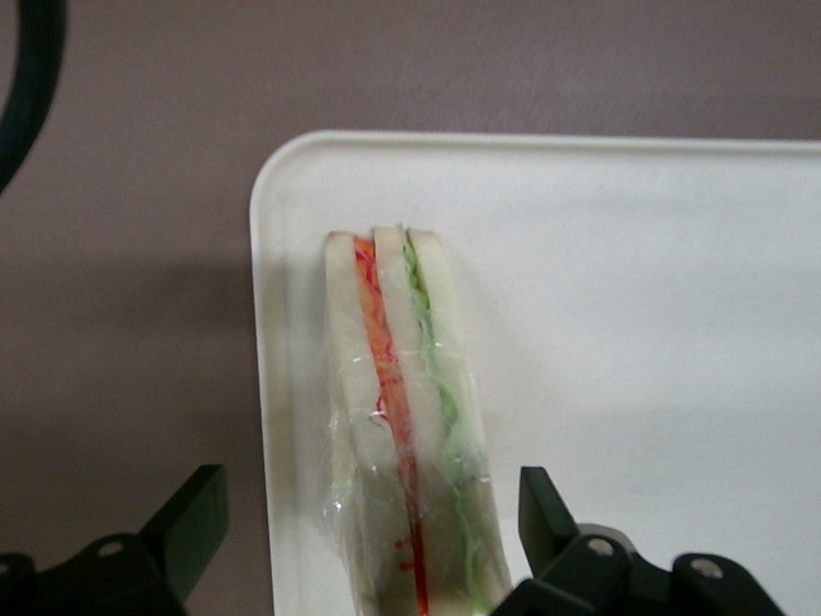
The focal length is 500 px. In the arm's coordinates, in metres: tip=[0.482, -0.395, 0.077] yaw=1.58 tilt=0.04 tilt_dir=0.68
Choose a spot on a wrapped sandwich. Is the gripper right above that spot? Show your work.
Wrapped sandwich: pixel (407, 424)
Going straight down, the gripper lands at: (377, 474)
Error right in the picture ~ 0.010 m
Error up in the picture ~ 0.017 m
Picture right, in the arm's axes = (cos(yaw), sin(yaw)) = (cos(1.58), sin(1.58)) = (-0.009, 1.000)
Picture up, in the arm's axes = (-sin(yaw), cos(yaw)) = (-1.000, -0.009)
Move = error right * picture right + error up * picture up = 0.010 * (-0.009, 1.000) + 0.017 * (-1.000, -0.009) = (-0.017, 0.010) m
New position = tip + move = (0.482, -0.395) + (-0.017, 0.010) = (0.465, -0.385) m
Distance to move = sqrt((-0.017)**2 + 0.010**2) = 0.01972 m
Lined up (within 0.02 m)? 0.01972 < 0.02, so yes
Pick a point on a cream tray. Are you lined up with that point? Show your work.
Cream tray: pixel (640, 335)
Going straight down, the gripper lands at: (377, 474)
Error right in the picture ~ 0.121 m
Error up in the picture ~ 0.028 m
Picture right, in the arm's axes = (cos(yaw), sin(yaw)) = (cos(1.58), sin(1.58)) = (-0.009, 1.000)
Picture up, in the arm's axes = (-sin(yaw), cos(yaw)) = (-1.000, -0.009)
Move = error right * picture right + error up * picture up = 0.121 * (-0.009, 1.000) + 0.028 * (-1.000, -0.009) = (-0.029, 0.121) m
New position = tip + move = (0.482, -0.395) + (-0.029, 0.121) = (0.453, -0.274) m
Distance to move = sqrt((-0.029)**2 + 0.121**2) = 0.124 m
Lined up (within 0.02 m)? 0.124 >= 0.02, so no
